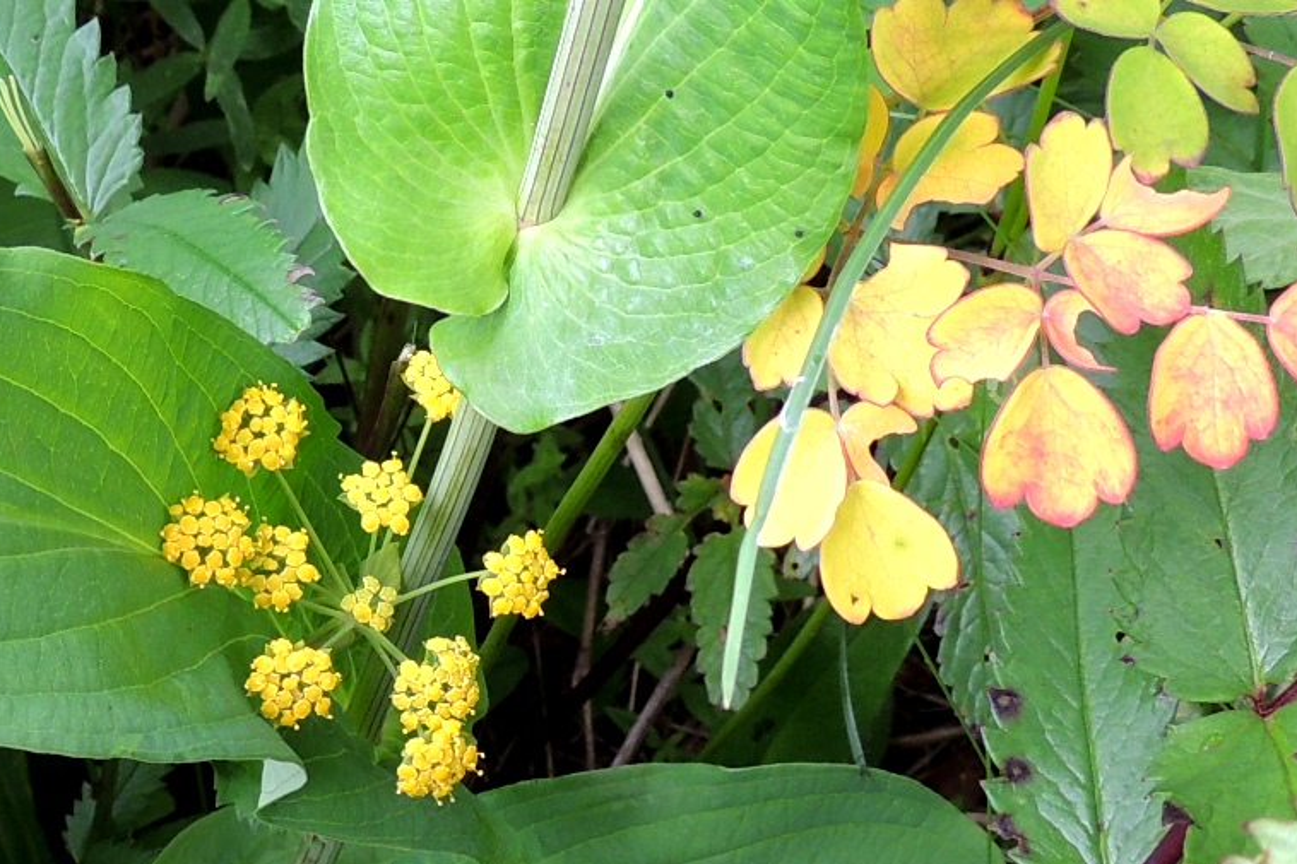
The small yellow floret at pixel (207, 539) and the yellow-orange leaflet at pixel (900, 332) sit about 9.1 centimetres from each other.
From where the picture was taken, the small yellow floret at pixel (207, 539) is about 25.7 centimetres away.
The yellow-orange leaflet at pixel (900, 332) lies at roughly 23.9 centimetres from the camera.
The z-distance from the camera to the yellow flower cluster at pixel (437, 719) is 25.6 centimetres.
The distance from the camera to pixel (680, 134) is 24.7 centimetres.
